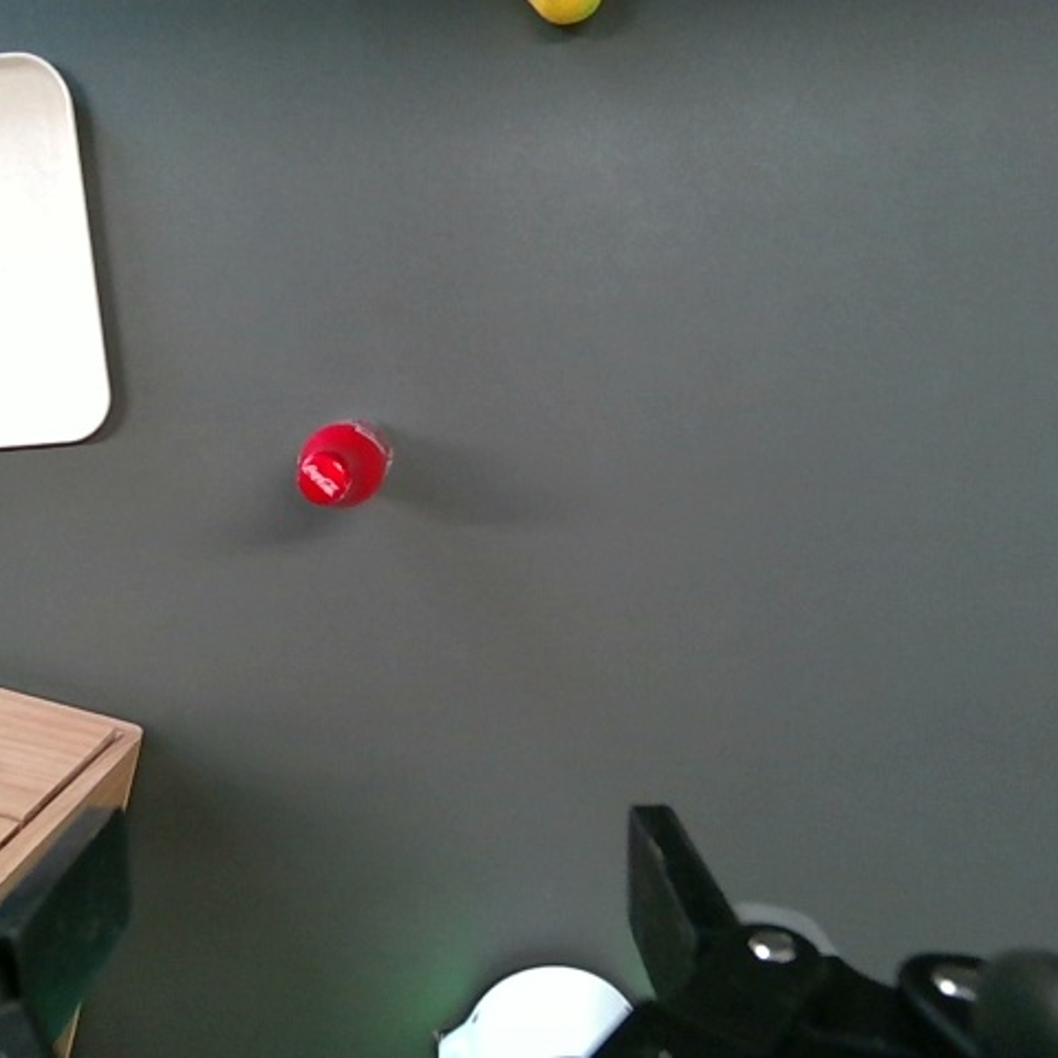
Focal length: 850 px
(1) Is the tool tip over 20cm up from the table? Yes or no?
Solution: yes
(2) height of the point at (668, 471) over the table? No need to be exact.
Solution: approx. 0cm
